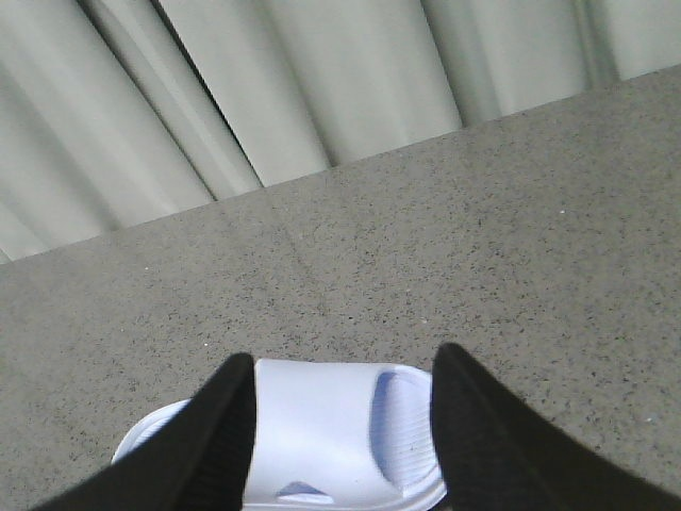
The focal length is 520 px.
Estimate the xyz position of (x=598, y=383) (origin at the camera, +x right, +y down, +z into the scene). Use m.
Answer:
(0.144, 0.079, 0.298)

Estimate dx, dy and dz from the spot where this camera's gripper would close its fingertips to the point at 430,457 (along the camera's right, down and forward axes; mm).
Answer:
(45, 82, 163)

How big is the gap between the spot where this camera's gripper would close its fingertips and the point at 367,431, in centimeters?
17.9

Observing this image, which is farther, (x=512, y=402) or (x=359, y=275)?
(x=359, y=275)

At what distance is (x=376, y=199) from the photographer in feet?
1.810

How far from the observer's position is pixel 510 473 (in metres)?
0.069

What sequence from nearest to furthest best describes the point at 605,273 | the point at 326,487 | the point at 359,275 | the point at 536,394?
the point at 326,487 → the point at 536,394 → the point at 605,273 → the point at 359,275

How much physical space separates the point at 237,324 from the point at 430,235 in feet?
0.626

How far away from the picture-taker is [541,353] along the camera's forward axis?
32.8cm

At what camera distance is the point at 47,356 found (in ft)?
1.810

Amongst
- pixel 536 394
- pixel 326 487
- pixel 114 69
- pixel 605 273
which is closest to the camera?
pixel 326 487

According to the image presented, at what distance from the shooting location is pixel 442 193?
514mm

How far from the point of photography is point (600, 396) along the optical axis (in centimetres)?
29.2

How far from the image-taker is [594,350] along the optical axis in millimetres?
316

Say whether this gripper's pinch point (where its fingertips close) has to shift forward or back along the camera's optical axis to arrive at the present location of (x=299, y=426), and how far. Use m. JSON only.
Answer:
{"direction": "forward", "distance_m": 0.173}

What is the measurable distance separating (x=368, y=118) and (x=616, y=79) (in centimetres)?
27.2

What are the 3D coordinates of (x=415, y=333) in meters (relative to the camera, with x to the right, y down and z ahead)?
(0.052, 0.065, 0.380)

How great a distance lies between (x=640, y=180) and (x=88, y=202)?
681 mm

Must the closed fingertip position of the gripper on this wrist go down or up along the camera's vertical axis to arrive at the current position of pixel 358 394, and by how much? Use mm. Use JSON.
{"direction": "down", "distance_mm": 55}

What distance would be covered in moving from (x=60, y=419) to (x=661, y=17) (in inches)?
26.74

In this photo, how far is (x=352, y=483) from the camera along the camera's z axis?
269mm

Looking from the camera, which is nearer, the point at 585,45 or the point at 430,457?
the point at 430,457

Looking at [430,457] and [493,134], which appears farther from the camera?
[493,134]

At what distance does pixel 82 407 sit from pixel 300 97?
1.309 feet

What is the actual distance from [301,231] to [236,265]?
0.078 meters

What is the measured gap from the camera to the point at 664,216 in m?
0.379

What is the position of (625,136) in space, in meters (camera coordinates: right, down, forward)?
(0.252, -0.097, 0.473)
